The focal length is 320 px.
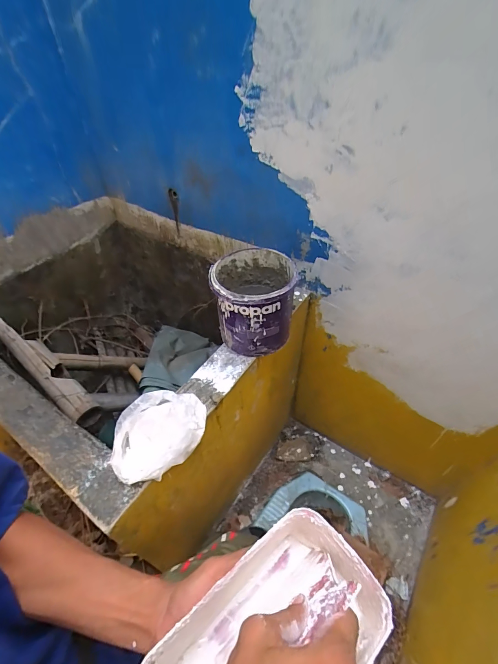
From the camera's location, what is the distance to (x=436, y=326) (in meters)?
0.738

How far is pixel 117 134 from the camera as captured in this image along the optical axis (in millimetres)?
969

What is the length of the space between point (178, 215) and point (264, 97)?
510 millimetres

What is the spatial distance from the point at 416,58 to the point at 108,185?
1.036 m

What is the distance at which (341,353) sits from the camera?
101.1cm

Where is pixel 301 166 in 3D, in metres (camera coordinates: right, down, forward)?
(0.118, -0.375, 0.719)

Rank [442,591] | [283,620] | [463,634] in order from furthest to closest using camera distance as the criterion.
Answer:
[442,591], [463,634], [283,620]

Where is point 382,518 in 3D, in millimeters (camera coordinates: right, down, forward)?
(489, 682, 1163)

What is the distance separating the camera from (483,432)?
0.870 meters

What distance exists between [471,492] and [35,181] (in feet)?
5.278

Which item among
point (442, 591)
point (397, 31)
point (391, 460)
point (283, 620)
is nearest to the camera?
point (283, 620)

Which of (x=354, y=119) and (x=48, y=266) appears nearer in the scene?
(x=354, y=119)

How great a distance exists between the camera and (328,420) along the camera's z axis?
133.1 centimetres

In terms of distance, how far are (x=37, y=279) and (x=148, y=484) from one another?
0.836m

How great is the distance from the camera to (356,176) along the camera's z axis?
2.121ft

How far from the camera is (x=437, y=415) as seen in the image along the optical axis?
0.934 m

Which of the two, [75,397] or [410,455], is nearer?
[75,397]

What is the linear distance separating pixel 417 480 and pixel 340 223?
994 mm

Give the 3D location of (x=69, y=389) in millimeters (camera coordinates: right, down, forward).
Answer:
(-479, 153, 851)

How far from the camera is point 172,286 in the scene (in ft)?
4.346

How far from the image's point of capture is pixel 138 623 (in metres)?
0.300

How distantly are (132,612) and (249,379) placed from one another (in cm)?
52.2
